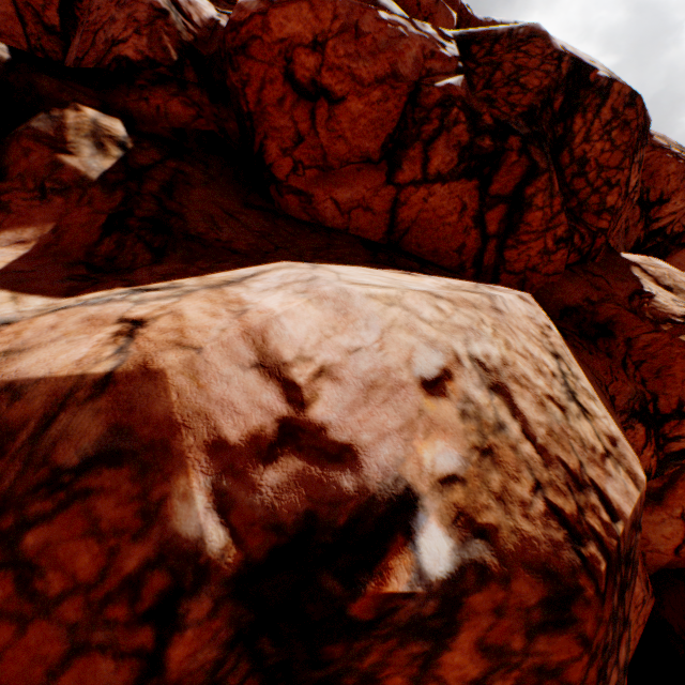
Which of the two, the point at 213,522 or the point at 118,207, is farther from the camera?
the point at 118,207

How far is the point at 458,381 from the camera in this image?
4.20 metres

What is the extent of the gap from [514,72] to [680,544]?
68.4 ft

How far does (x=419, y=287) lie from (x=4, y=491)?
5.28 meters

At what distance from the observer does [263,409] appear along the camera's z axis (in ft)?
10.5

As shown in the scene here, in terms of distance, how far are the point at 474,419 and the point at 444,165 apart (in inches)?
348

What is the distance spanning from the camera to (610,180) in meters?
12.2

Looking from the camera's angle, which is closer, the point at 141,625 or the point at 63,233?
the point at 141,625

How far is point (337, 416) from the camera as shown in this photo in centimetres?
341

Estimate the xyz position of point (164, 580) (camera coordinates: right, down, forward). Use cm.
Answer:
(-122, 164, 235)

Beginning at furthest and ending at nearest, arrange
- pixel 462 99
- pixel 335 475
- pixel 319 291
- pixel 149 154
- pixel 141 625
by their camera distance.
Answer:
pixel 462 99 > pixel 149 154 > pixel 319 291 > pixel 335 475 > pixel 141 625

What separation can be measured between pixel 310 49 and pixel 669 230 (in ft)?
82.6

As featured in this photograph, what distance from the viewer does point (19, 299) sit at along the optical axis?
5145 mm

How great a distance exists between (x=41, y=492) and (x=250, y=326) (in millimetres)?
2140

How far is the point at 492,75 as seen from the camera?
34.8 feet

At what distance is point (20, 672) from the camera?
7.23 feet

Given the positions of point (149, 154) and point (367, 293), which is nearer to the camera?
point (367, 293)

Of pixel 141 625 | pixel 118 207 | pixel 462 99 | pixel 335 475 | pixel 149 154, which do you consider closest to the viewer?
pixel 141 625

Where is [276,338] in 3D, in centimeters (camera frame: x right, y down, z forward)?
(-72, -4, 372)

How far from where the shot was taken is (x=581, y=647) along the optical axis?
314cm

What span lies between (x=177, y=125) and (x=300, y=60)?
14.4 ft

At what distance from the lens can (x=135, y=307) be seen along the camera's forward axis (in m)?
4.29

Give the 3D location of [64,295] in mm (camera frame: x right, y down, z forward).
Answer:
(-4311, -723, 5316)
